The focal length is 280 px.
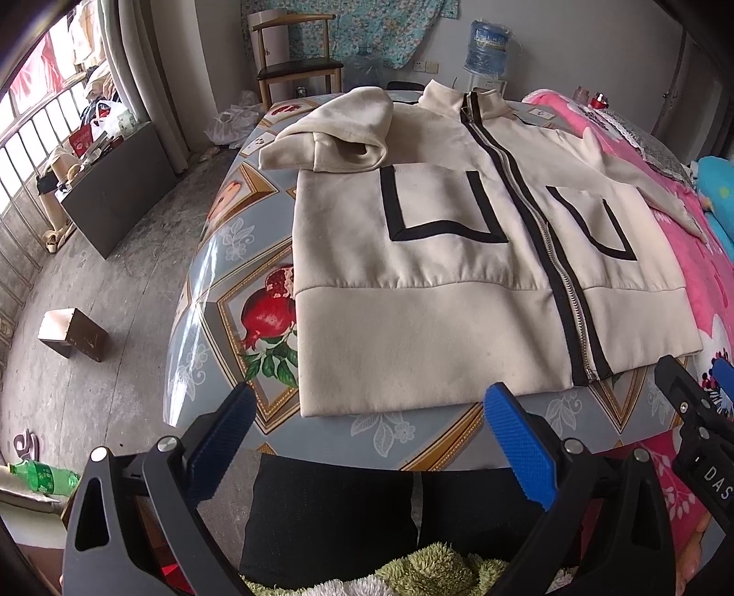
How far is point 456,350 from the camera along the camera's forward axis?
18.4cm

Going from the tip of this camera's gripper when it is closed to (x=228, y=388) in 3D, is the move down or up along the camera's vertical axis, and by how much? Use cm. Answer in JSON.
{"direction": "down", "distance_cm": 2.2}

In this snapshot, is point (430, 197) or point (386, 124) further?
point (386, 124)

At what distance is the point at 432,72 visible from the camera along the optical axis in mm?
1369

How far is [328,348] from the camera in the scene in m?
0.18

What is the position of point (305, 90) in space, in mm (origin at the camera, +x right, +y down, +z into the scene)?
(-407, -1441, 1411)

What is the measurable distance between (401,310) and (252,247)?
153 millimetres

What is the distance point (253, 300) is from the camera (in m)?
0.22

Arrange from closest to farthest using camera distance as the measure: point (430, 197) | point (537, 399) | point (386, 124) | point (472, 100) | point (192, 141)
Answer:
point (537, 399)
point (430, 197)
point (386, 124)
point (472, 100)
point (192, 141)

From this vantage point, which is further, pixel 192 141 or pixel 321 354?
pixel 192 141

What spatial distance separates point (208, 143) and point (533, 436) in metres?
1.85

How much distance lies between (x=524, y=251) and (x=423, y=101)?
38.8 cm

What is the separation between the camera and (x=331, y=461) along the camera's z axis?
0.540 ft

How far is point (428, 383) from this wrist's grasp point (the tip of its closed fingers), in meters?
0.06

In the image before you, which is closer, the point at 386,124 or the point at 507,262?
the point at 507,262

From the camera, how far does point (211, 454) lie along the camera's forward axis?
0.07m

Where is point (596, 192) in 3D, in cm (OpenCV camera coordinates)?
(34.0, -17.3, 28.9)

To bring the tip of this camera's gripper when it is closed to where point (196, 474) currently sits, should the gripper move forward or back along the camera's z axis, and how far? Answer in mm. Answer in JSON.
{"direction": "back", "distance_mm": 72}

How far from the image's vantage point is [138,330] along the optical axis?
720 mm

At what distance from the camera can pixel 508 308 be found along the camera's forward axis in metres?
0.19

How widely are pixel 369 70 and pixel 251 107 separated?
0.74 m

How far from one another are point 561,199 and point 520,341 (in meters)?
0.23

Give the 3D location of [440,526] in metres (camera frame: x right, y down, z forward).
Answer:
(0.070, 0.208, 0.205)

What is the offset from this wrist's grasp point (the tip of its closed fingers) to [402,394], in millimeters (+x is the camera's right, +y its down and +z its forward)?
(22, 19, 41)

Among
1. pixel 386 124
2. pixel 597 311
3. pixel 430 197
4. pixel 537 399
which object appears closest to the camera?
pixel 537 399

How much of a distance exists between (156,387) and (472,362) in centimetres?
84.9

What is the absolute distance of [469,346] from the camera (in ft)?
0.60
